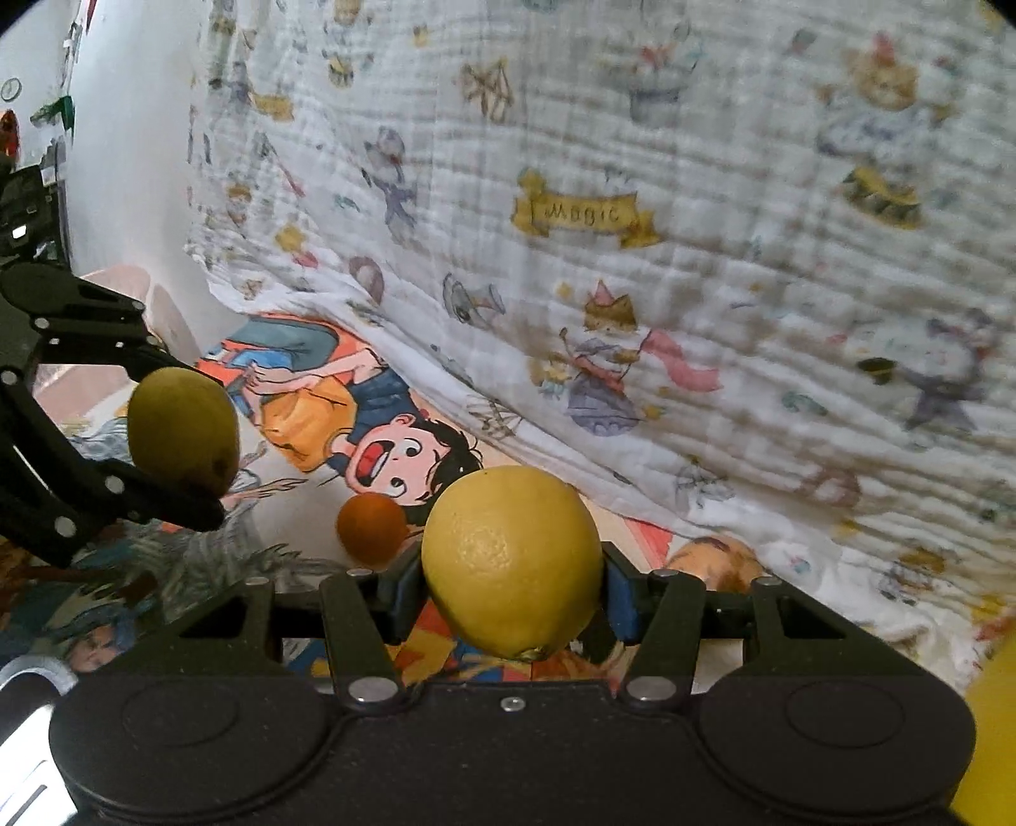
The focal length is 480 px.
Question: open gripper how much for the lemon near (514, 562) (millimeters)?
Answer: 47 mm

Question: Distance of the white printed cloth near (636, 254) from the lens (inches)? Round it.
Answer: 8 in

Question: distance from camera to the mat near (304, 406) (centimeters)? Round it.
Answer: 29 cm

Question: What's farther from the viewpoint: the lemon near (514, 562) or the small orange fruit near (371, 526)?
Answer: the small orange fruit

